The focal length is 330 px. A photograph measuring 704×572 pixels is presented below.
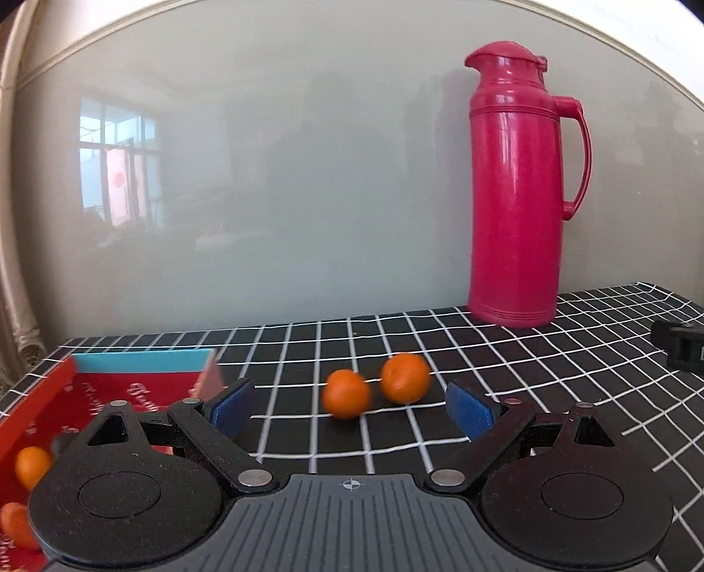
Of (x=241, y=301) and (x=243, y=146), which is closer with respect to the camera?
(x=243, y=146)

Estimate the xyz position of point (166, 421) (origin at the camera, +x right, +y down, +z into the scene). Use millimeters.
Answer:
(-57, 36, 85)

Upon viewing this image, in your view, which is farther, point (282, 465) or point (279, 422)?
point (279, 422)

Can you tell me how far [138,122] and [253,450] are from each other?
0.481 metres

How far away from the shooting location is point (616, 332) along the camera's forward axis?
339mm

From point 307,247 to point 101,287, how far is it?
36.3cm

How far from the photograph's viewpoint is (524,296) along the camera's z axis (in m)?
0.379

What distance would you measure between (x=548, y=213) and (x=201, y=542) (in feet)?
1.432

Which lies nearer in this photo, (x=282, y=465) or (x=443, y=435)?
(x=282, y=465)

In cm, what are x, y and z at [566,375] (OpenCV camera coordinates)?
(21.9, 7.3, 27.7)

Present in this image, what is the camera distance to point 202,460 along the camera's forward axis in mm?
68

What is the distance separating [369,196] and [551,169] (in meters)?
0.250

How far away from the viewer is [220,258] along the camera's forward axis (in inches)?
17.54

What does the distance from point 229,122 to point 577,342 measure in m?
0.542

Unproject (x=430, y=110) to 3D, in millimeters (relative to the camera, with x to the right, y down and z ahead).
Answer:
(113, -278, 404)

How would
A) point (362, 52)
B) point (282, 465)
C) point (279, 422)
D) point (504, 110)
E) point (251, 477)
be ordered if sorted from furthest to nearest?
point (362, 52) > point (504, 110) > point (279, 422) > point (282, 465) > point (251, 477)

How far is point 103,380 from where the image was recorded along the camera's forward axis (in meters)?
0.246

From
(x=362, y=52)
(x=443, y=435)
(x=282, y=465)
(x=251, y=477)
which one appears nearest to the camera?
(x=251, y=477)

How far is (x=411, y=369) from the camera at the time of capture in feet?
0.846

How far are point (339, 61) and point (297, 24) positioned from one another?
94 millimetres

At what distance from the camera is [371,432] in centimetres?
23.9

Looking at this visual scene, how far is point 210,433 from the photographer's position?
76mm

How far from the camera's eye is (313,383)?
1.011 ft
